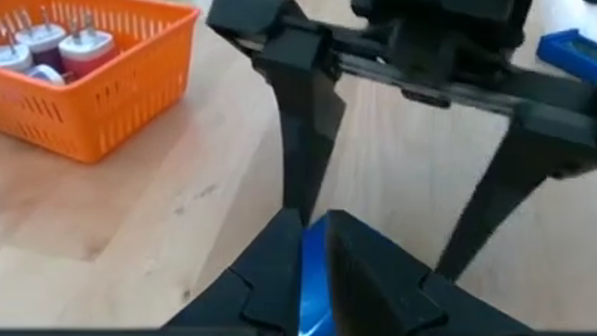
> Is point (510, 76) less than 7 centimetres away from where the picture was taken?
no
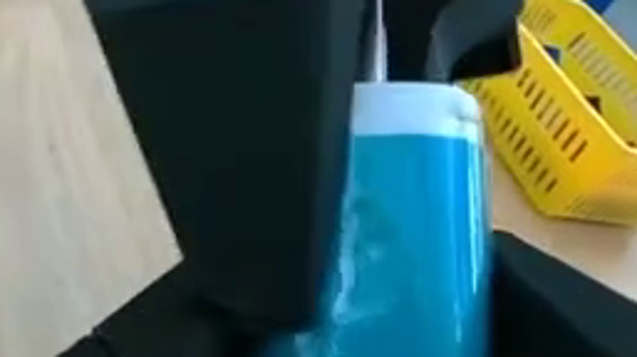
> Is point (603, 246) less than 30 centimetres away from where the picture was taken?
no
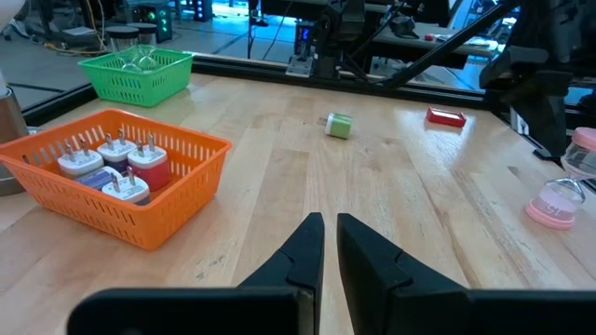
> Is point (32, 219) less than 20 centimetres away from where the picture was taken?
no
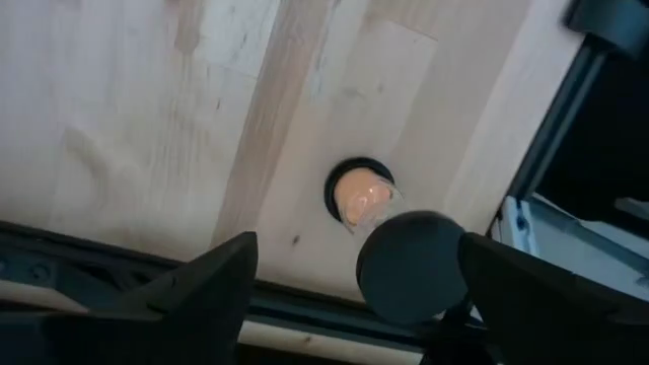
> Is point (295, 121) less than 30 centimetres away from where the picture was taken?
yes
